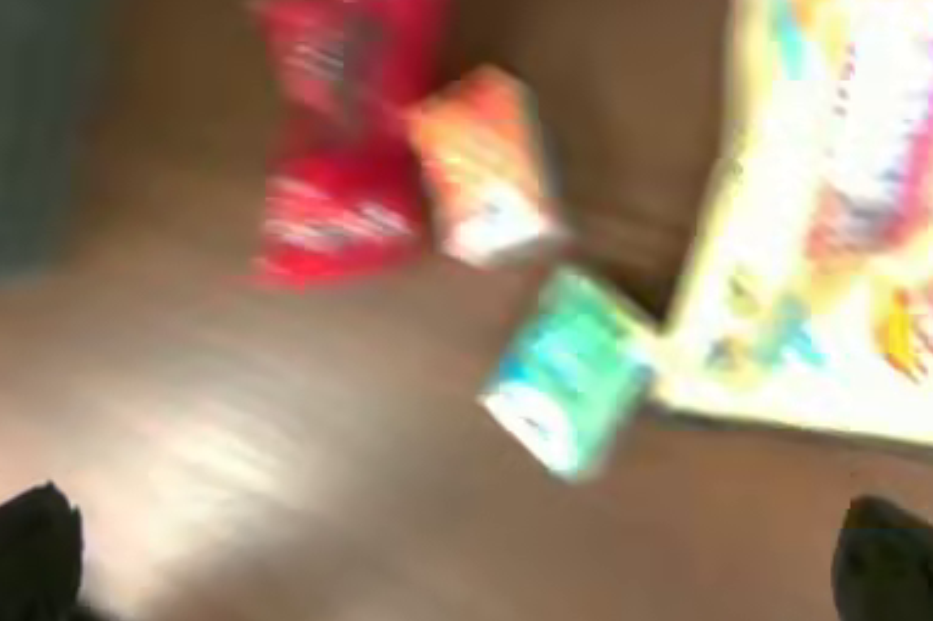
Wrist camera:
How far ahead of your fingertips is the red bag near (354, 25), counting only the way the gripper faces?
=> Approximately 336mm.
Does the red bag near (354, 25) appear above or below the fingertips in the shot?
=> The red bag near (354, 25) appears above the fingertips in the shot.
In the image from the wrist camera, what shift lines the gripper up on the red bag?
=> Shift 52mm to the left and 6mm up.
